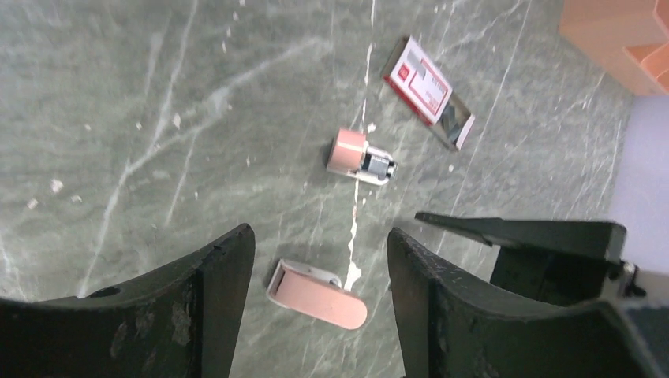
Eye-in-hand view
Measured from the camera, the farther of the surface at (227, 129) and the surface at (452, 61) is the surface at (452, 61).
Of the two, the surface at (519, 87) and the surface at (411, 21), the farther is the surface at (519, 87).
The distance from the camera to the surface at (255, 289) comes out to 243 millimeters.
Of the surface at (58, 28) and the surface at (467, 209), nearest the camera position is the surface at (58, 28).
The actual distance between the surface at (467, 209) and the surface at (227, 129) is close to 269 millimeters.
